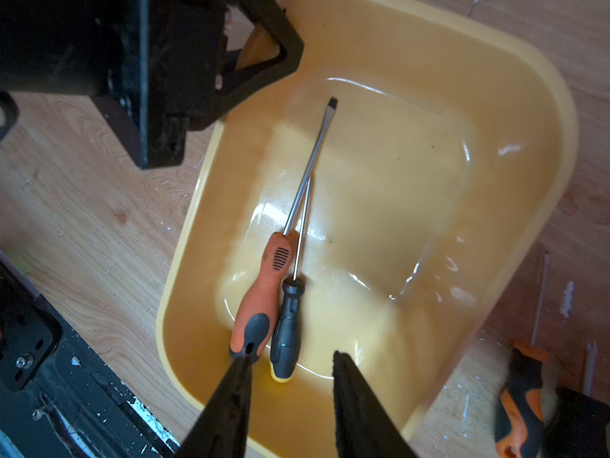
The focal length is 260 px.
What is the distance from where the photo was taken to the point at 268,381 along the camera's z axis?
0.203m

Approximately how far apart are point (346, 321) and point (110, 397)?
0.805 ft

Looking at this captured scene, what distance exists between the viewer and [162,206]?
266 millimetres

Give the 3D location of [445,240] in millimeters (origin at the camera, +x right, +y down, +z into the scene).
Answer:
(93, 7, 177)

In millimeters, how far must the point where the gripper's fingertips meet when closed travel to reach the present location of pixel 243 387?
22

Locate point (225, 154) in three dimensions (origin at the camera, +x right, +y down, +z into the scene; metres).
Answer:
(-0.048, -0.042, 0.153)

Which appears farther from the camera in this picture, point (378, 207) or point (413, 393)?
point (378, 207)

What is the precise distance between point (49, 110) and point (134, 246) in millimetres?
207

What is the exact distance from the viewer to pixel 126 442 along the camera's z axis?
9.41 inches

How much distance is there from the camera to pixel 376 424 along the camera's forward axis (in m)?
0.065

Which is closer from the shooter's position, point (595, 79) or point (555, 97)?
point (555, 97)

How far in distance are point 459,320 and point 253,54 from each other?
0.168 meters

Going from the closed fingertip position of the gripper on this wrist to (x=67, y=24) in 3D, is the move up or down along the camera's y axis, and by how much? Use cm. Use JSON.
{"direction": "up", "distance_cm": 10.1}

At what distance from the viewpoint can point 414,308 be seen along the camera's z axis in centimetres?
18.1

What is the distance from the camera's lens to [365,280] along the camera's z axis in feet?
0.655

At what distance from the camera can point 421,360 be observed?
0.505ft

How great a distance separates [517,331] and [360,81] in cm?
22.4

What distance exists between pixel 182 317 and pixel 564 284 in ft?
0.995

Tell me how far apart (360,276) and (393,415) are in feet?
0.270

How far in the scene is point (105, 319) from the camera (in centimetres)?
25.5

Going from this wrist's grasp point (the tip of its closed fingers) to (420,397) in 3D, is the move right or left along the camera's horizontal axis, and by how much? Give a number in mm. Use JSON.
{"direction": "right", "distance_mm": 66}

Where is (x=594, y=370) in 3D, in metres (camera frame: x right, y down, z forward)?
(0.224, 0.102, 0.213)

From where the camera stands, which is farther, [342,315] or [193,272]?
[342,315]

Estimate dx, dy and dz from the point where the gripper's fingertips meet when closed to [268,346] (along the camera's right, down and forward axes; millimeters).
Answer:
(-27, 41, 117)

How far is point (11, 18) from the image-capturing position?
5.7cm

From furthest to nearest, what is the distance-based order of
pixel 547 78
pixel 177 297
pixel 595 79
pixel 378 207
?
pixel 595 79, pixel 378 207, pixel 177 297, pixel 547 78

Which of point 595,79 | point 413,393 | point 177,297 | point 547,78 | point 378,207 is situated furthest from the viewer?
point 595,79
